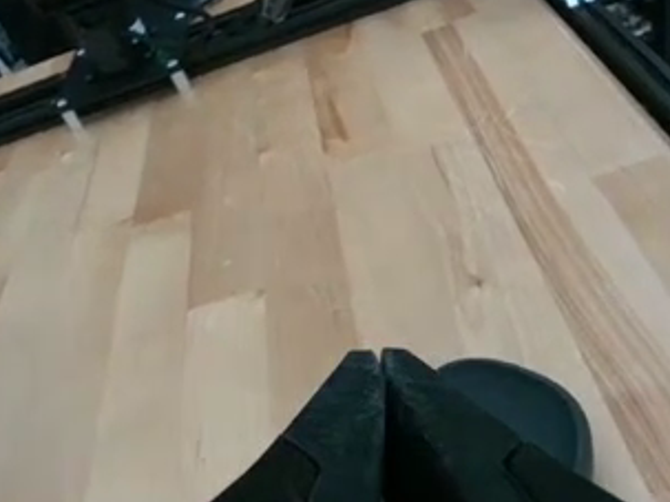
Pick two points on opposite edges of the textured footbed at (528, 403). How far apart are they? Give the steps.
Actual span ≈ 5.6 cm
Edges: (459, 360), (592, 444)
Apparent span = √((592 - 459)² + (444 - 360)²) = 157 px
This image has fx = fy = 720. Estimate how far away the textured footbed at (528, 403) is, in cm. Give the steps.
Distance from the camera = focal length · actual span / apparent span = 720 · 5.6 / 157 = 25.7 cm
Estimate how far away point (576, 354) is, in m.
0.305
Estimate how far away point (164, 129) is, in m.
0.593
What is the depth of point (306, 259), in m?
0.409
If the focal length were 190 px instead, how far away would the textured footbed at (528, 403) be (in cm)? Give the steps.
Distance from the camera = focal length · actual span / apparent span = 190 · 5.6 / 157 = 6.8 cm
